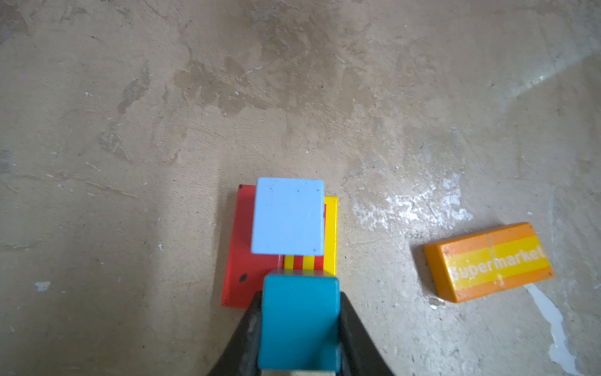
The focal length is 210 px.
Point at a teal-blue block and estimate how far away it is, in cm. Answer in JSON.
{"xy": [300, 322], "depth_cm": 7.6}
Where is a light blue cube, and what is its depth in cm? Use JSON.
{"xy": [288, 216], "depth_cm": 8.6}
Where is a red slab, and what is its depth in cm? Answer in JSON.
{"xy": [242, 248], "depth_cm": 11.2}
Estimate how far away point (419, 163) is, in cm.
14.2
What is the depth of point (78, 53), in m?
0.161
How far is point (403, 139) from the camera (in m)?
0.146
